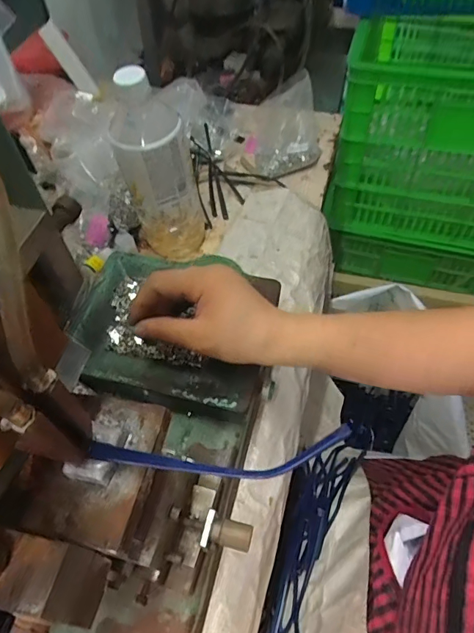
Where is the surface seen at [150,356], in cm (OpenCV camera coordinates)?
(-8.9, 4.1, 44.7)

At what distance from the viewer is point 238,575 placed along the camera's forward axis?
1.259ft

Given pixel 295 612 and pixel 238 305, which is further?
pixel 295 612

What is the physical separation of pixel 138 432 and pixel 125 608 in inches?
7.13

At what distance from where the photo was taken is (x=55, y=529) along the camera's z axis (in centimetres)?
22.4

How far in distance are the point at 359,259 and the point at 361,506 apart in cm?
222.0

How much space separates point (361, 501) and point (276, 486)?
0.575 feet

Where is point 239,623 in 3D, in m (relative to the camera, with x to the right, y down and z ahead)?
(0.002, 0.262, 0.368)

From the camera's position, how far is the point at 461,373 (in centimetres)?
37.4

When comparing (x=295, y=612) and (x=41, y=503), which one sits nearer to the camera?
(x=41, y=503)

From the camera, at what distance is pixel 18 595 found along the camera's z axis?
0.644 feet

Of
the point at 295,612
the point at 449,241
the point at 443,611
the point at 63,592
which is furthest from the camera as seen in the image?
the point at 449,241

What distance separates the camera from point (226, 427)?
0.412 meters

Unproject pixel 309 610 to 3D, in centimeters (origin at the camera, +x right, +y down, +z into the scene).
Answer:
(7.7, 31.2, 45.9)

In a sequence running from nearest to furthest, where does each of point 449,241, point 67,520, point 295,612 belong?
point 67,520
point 295,612
point 449,241

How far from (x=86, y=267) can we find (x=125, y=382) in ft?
0.824

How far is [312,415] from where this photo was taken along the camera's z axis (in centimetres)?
97.0

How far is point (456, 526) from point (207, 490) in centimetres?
18.0

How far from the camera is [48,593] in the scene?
0.197 meters

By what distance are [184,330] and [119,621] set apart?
22.8 centimetres

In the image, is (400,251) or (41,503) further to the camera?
(400,251)

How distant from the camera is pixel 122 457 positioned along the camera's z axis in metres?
0.230

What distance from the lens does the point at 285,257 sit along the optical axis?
668 mm
